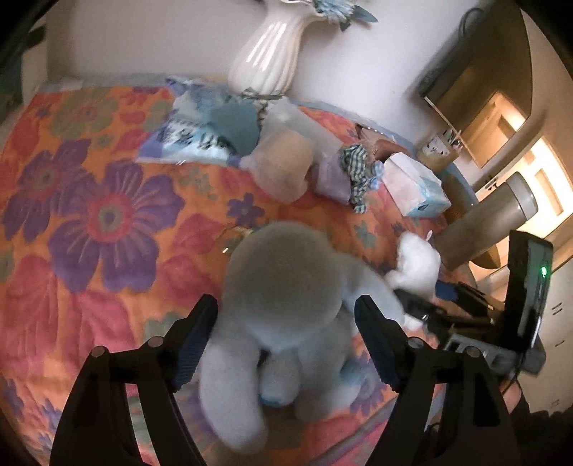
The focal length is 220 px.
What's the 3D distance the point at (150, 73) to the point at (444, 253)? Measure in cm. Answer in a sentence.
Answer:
Taking depth into account, the point at (150, 73) and the point at (444, 253) are 55.7 cm apart.
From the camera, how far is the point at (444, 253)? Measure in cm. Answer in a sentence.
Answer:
The depth of the point at (444, 253) is 27.9 cm.
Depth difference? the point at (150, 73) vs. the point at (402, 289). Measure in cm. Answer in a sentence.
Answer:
Along the optical axis, the point at (150, 73) is offset behind the point at (402, 289) by 6.5 cm.
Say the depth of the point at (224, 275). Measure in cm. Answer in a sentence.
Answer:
The point at (224, 275) has a depth from the camera of 14.3 cm.
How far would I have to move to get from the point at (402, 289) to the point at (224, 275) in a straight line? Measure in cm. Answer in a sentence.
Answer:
Between the point at (402, 289) and the point at (224, 275), the distance is 14.5 cm.
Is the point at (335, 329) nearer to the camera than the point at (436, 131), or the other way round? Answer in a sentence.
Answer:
Checking the point at (436, 131) against the point at (335, 329), the one with less depth is the point at (335, 329).
